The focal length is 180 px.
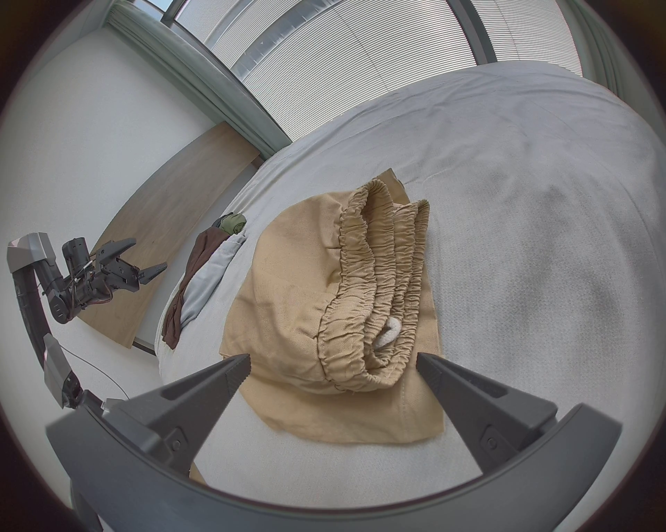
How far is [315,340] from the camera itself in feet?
0.294

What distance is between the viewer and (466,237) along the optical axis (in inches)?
4.87

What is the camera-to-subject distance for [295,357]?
0.091m

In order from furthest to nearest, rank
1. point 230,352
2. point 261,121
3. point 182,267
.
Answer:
point 261,121, point 182,267, point 230,352

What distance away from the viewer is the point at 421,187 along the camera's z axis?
0.181 meters

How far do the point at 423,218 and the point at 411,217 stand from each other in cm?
1.3

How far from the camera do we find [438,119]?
0.813ft

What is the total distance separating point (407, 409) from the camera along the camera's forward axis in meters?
0.083

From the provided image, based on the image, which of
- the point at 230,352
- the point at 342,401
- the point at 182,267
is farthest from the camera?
the point at 182,267

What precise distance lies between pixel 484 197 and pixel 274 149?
1.424 m

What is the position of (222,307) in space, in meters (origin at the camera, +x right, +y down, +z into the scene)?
(-0.216, 0.081, 0.316)

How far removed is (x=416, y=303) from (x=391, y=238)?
0.161ft

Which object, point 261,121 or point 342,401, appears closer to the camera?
point 342,401

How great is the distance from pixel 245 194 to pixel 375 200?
95.9 cm

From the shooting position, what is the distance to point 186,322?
396 millimetres

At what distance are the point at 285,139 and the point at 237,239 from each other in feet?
3.533

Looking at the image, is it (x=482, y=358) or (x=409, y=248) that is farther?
(x=409, y=248)

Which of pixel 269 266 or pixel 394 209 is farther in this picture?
pixel 269 266

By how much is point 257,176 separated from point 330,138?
0.669 metres

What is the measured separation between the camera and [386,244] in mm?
124

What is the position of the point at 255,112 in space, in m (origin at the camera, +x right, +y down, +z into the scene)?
(-0.516, -1.032, 0.913)

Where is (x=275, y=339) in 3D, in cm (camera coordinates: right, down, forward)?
(-3.5, 4.5, 10.4)

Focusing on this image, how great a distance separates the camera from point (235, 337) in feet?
0.493
